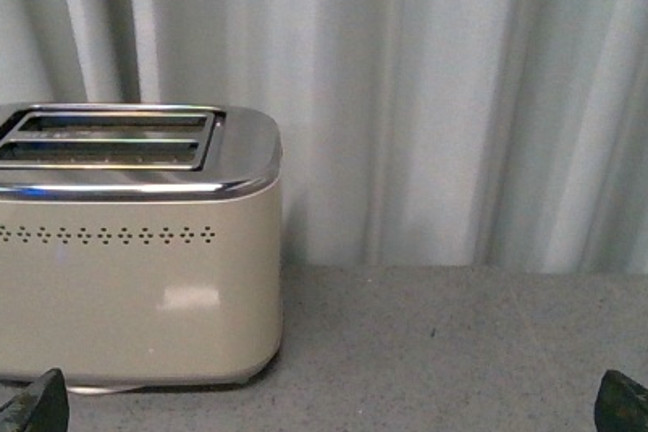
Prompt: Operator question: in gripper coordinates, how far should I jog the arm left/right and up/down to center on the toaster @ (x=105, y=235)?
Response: The gripper should go 112 millimeters to the left and 134 millimeters down.

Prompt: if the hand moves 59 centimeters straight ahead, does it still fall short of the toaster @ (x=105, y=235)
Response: no

